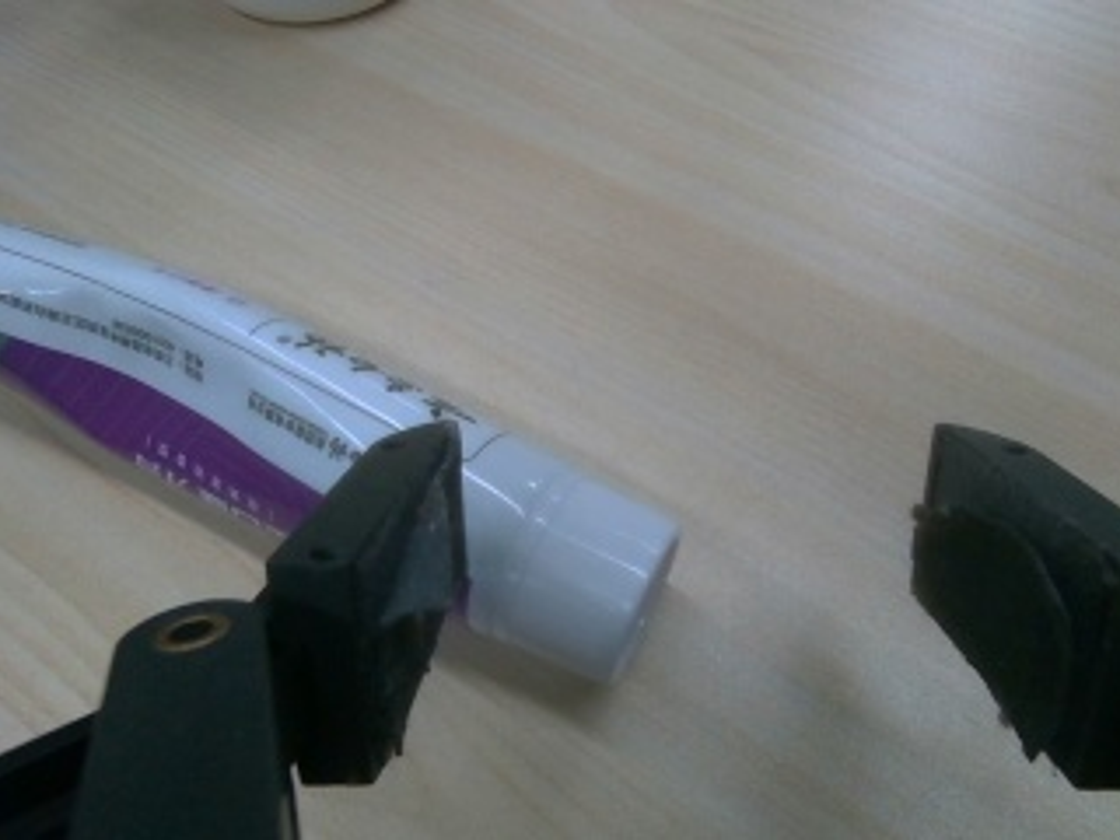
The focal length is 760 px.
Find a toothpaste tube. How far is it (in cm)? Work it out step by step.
Location: (218, 393)
Edge pixels: (219, 506), (303, 329)
Span in the image = √((303 - 219)² + (506 - 329)²) = 196 px
True span ≈ 3.4 cm
Distance = focal length · true span / span in the image = 760 · 3.4 / 196 = 13.2 cm
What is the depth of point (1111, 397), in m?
0.152
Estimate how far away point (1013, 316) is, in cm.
16.2
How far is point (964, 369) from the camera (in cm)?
15.6
